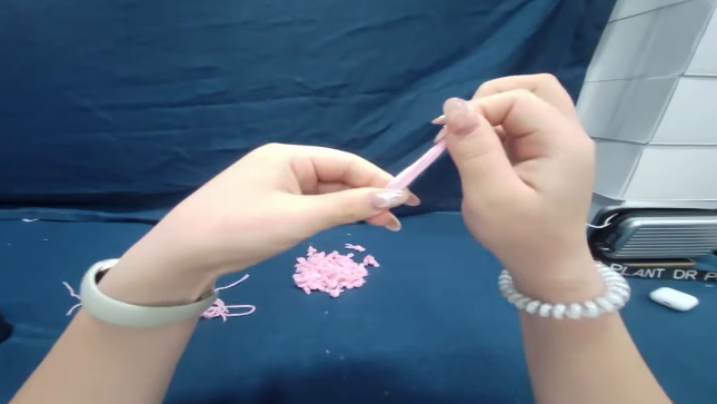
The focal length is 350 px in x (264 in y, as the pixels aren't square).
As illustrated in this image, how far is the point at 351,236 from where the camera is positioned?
66.7cm

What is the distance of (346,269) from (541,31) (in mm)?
643

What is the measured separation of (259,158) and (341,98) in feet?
1.79

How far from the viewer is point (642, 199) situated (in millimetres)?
640

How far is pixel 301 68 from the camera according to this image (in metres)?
0.62

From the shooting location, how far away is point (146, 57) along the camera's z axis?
568 millimetres

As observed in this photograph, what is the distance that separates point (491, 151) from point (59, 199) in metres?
0.91

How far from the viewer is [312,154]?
0.552 ft

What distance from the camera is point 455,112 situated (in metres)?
0.15

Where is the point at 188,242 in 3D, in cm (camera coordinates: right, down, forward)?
(-7.1, 2.3, 14.3)

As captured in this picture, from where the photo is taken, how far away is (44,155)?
0.65m

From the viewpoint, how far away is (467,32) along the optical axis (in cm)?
63.4

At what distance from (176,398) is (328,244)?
0.37 meters

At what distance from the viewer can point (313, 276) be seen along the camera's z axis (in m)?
0.49

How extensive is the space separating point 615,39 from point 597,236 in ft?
1.47

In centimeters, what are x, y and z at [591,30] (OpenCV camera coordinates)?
(40.8, -39.8, 65.3)

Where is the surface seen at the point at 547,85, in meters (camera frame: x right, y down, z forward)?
(0.085, -0.069, 0.164)
